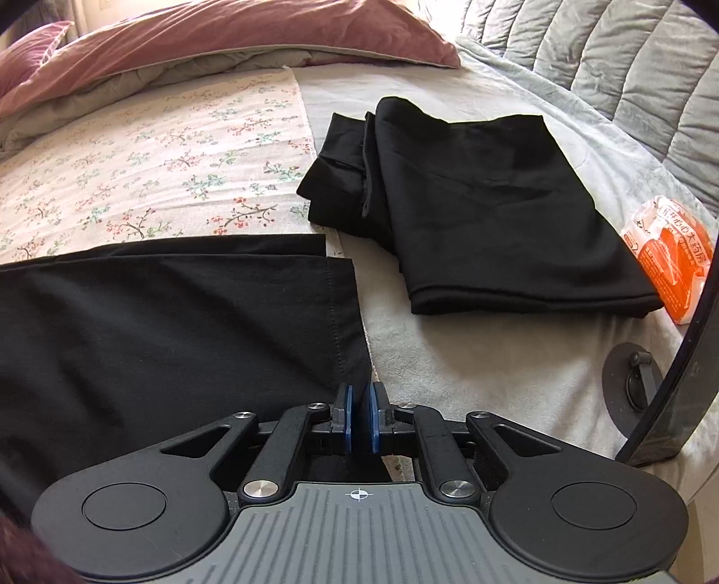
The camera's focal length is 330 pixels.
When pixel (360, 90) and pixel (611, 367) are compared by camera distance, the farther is pixel (360, 90).
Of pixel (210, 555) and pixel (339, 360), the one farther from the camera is pixel (339, 360).
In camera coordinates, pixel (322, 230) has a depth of 26.0 cm.
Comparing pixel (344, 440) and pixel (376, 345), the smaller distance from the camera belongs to pixel (344, 440).
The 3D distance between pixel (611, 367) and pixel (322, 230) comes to 25.0 cm.
